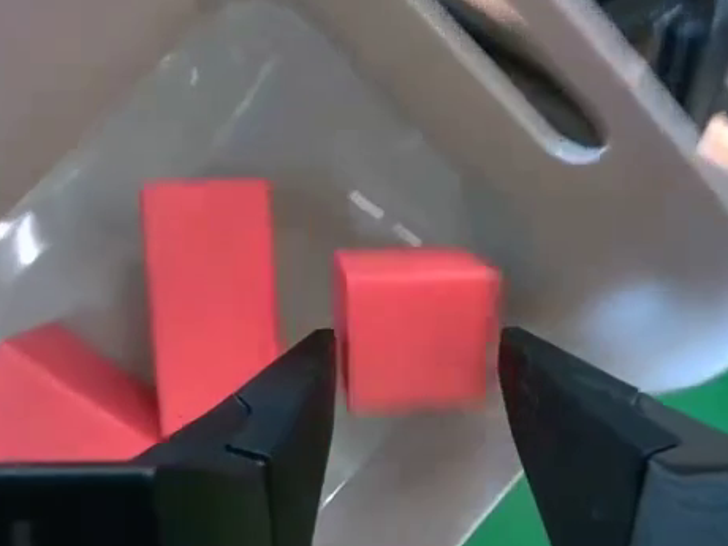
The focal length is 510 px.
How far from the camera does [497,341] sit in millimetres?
107

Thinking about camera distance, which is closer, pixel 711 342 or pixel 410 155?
pixel 711 342

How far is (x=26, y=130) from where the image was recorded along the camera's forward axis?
14.5 centimetres

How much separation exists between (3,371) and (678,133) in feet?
0.507

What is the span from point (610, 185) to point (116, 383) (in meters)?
0.131

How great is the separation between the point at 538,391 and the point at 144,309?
111mm

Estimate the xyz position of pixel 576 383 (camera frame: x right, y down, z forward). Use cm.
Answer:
(3.3, 1.7, 7.9)

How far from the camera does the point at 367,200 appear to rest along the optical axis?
0.154 m

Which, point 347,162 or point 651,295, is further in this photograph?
point 347,162

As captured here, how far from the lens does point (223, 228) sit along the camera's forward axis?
0.127 meters

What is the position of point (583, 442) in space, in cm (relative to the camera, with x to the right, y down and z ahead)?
(3.3, 2.5, 7.5)

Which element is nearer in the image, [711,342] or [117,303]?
[711,342]

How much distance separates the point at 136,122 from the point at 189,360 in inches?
2.72

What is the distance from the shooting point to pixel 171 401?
0.413 feet

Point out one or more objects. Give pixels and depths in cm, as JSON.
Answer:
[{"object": "red cube", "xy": [417, 328], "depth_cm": 10.3}]

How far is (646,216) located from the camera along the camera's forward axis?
0.351 ft

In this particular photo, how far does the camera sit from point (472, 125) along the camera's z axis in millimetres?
128

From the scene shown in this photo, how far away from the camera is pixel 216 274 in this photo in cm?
12.7
